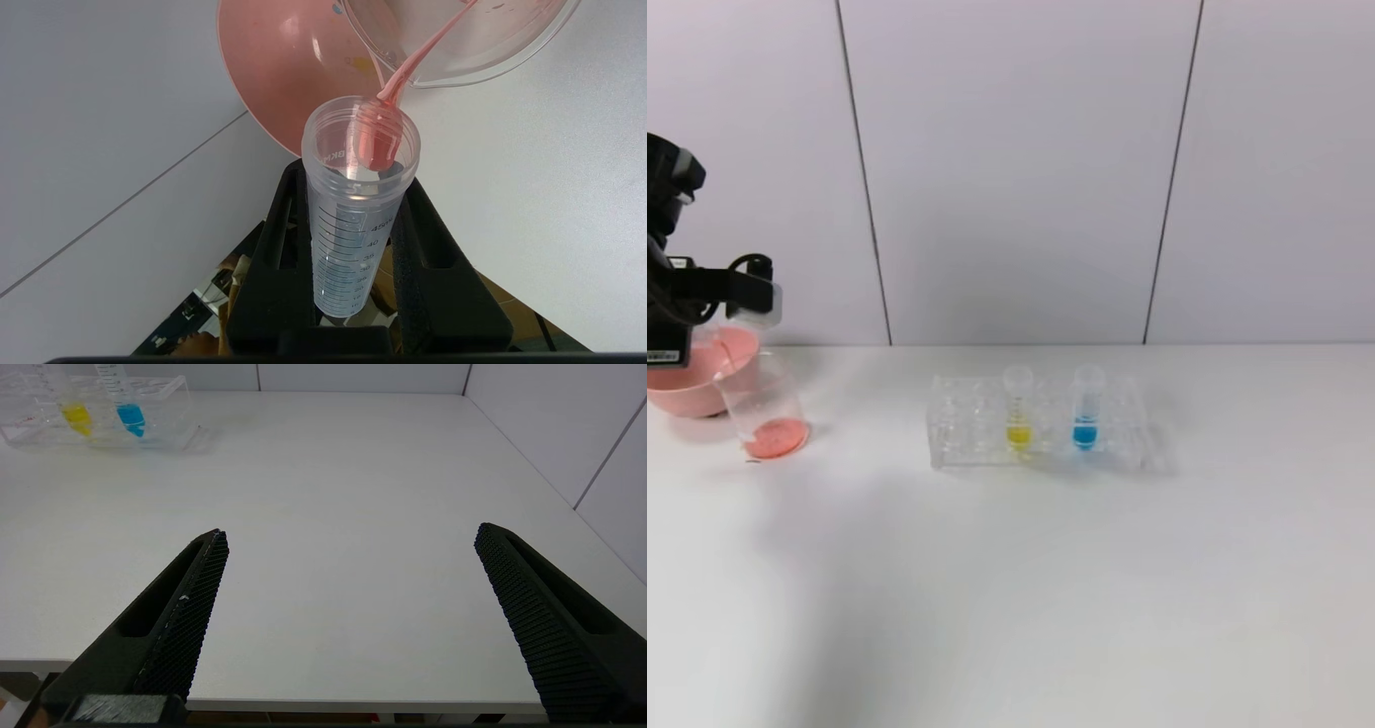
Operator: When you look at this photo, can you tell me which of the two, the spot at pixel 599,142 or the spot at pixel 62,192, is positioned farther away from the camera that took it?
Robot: the spot at pixel 62,192
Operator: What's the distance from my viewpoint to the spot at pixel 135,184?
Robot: about 36.3 cm
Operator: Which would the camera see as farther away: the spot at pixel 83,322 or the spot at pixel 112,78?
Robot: the spot at pixel 83,322
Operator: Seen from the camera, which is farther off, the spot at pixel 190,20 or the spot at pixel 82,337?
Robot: the spot at pixel 82,337
